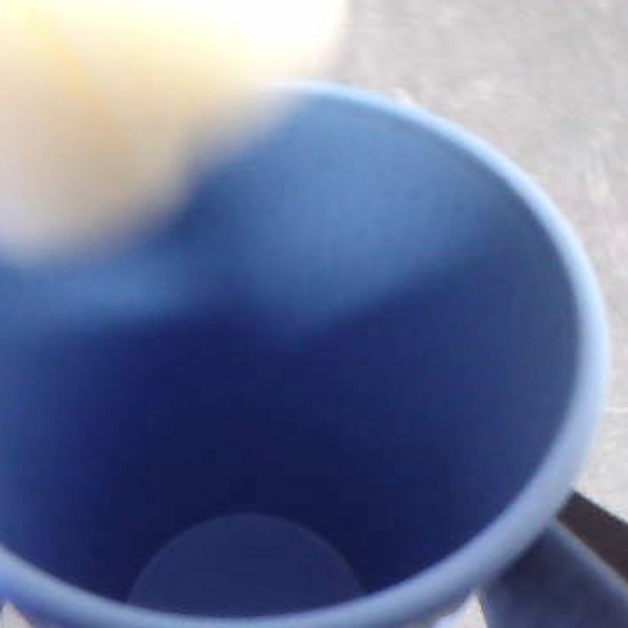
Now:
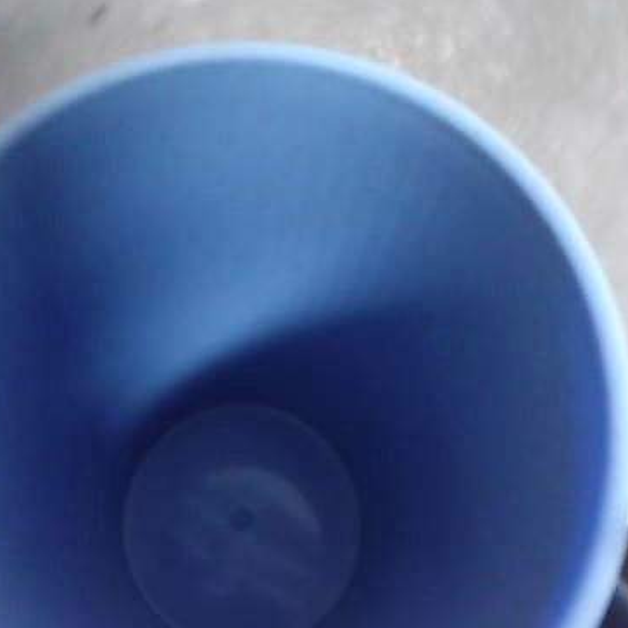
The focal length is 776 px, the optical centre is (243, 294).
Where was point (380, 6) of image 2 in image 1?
[593, 129]
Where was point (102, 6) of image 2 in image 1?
hidden
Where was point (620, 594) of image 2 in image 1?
on the gripper
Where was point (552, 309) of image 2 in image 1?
on the gripper
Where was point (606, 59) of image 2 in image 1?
out of view
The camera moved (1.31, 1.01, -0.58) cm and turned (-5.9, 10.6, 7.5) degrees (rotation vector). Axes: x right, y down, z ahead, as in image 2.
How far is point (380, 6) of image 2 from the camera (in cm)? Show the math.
Match in image 1: (593, 129)
Lens distortion: small
Corrected for the turn = (593, 129) rotated by (5.9, -10.6, -7.5) degrees = (411, 22)
Disparity in x = 411 - 380 = 31 px
Pixels from centre = 411 - 243 = 168 px
Depth = (focal length * move right - pixels from centre * move ahead) / disparity = (776 * 1.31 - 168 * (-0.58)) / 31 = (1016.56 - (-97.44)) / 31 = 1114 / 31 = 35.9 cm
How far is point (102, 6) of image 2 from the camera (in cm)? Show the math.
Match in image 1: hidden, so can't triangulate
Estimated depth ~ 25.0 cm
